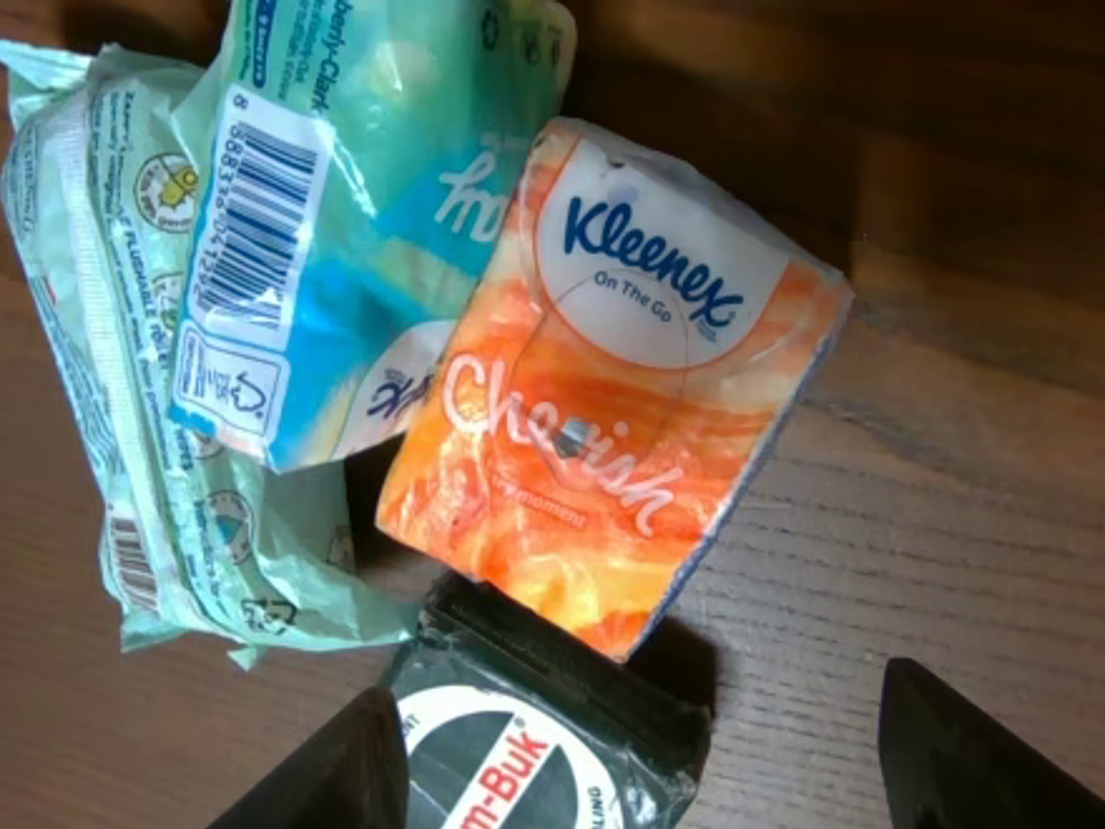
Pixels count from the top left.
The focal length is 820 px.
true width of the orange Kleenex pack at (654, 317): 5.0 cm
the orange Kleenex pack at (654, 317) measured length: 7.3 cm
